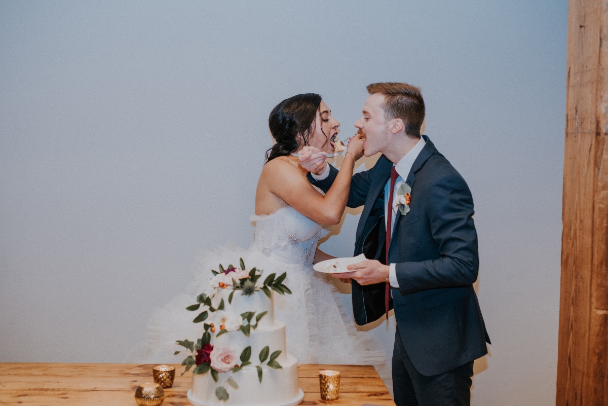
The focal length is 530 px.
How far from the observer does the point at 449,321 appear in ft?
7.84

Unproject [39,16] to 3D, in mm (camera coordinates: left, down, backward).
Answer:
(1939, -1362, -3918)

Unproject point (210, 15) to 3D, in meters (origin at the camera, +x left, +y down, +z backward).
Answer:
(0.68, -1.35, -3.85)

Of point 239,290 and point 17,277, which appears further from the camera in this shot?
point 17,277

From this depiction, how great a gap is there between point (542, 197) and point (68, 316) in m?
3.57

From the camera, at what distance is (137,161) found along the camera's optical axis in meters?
3.92

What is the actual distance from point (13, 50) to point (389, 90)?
2.92 meters

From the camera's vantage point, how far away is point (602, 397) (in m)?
2.31

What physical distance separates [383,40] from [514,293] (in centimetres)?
203

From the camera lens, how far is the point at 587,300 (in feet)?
7.54

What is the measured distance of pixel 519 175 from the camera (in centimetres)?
381

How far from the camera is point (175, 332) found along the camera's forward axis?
258 cm

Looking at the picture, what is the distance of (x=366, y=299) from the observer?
2809 mm

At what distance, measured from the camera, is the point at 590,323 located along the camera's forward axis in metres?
2.30

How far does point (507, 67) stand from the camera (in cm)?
379

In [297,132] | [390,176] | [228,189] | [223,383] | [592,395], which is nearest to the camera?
[223,383]

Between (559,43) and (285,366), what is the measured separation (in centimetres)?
310

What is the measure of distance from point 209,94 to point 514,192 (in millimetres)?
2298

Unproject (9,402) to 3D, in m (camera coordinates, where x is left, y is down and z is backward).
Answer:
(1.13, 0.76, -2.05)

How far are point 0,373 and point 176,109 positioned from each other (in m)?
2.14

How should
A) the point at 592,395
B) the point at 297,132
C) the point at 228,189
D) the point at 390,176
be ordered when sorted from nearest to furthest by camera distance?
the point at 592,395, the point at 390,176, the point at 297,132, the point at 228,189

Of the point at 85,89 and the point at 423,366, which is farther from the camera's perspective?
the point at 85,89

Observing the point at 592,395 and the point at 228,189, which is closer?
the point at 592,395
